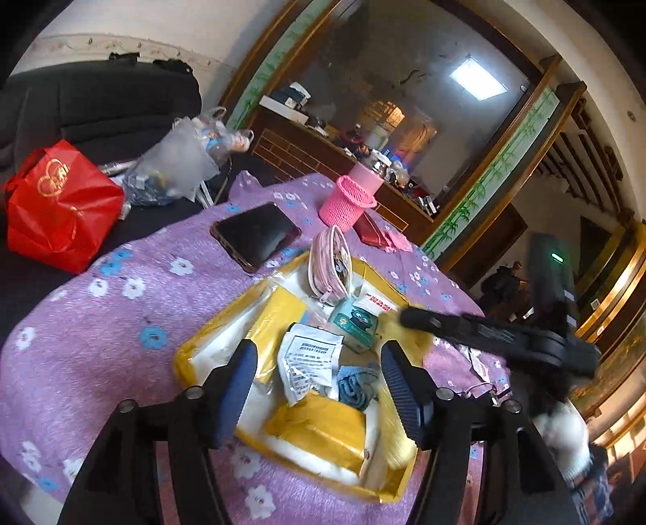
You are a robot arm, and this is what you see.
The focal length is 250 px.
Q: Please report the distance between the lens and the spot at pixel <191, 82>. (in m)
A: 0.81
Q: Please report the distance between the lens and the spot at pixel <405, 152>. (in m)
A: 1.26
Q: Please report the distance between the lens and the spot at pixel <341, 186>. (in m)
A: 0.46
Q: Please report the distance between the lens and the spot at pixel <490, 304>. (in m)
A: 2.89
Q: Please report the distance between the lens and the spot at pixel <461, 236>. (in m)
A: 1.37
